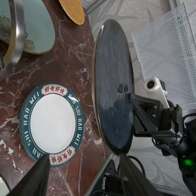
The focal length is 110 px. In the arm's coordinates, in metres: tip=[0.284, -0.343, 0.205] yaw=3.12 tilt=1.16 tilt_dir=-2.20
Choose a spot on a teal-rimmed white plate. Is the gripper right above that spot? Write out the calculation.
Teal-rimmed white plate: at (51, 124)
Where the gripper would land: (0, 153)
Error right in the picture ~ 0.100 m
Error up in the picture ~ 0.060 m
Picture right, in the arm's axes = (cos(yaw), sin(yaw)) = (cos(3.12), sin(3.12)) = (-1.000, 0.022)
Picture up, in the arm's axes = (-sin(yaw), cos(yaw)) = (-0.022, -1.000)
Move = error right * picture right + error up * picture up = 0.100 * (-1.000, 0.022) + 0.060 * (-0.022, -1.000) = (-0.101, -0.058) m
New position = tip + move = (0.284, -0.343) + (-0.101, -0.058) = (0.183, -0.401) m
Length of the move = sqrt((-0.101)**2 + (-0.058)**2) = 0.116 m
Lined up (within 0.02 m)? 0.116 >= 0.02, so no
